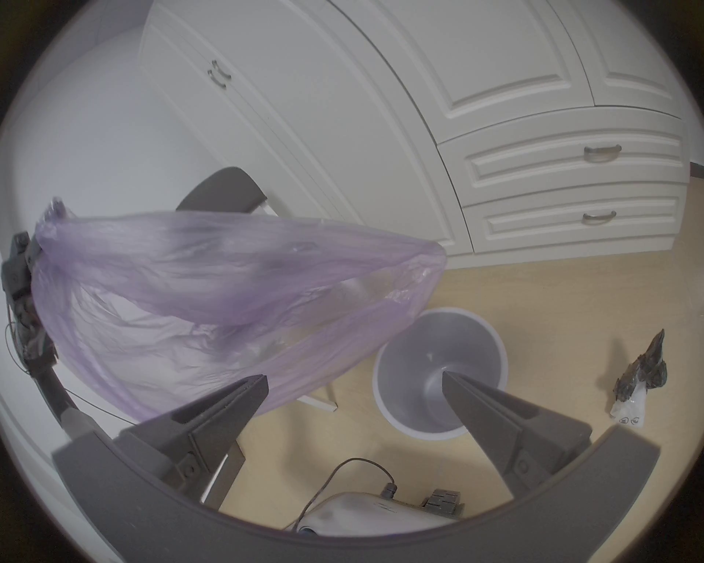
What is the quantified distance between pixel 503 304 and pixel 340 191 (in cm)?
63.0

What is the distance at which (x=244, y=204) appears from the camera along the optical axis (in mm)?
581

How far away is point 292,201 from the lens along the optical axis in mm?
734

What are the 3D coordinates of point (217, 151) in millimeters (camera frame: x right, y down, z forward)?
(-600, -586, 630)

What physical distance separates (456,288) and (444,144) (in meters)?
0.458

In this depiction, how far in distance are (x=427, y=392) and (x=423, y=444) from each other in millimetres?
138

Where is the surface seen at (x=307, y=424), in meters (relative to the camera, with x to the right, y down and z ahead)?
(-0.163, 0.521, 0.588)

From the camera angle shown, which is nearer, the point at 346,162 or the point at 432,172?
the point at 432,172

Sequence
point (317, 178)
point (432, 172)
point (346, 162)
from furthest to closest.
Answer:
point (317, 178) > point (346, 162) > point (432, 172)

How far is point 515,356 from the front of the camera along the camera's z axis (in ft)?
1.204

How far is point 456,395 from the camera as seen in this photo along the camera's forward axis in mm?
75

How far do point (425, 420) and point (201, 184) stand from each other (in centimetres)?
96.8

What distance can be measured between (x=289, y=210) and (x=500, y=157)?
0.777 m

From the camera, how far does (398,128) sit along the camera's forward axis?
37.2 cm

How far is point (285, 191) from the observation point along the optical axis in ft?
2.296

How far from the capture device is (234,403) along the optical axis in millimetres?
58

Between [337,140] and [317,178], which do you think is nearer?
[337,140]

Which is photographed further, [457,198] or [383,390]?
[457,198]

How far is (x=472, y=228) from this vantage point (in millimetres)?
502

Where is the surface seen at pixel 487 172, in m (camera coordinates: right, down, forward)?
(0.327, -0.264, 0.357)

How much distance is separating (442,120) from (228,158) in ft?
2.727

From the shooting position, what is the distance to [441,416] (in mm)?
387

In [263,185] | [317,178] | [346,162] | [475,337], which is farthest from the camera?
[263,185]
